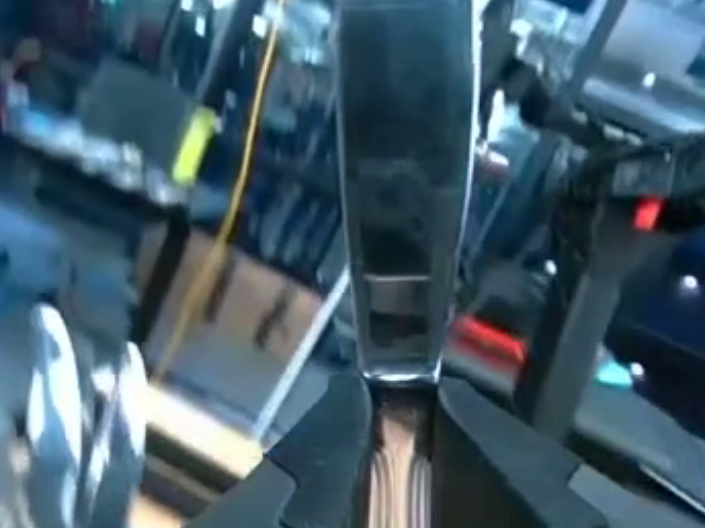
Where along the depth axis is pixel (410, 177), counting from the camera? 0.3 feet
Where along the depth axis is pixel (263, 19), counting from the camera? 10.2 feet
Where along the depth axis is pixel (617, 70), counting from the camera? 11.9 feet
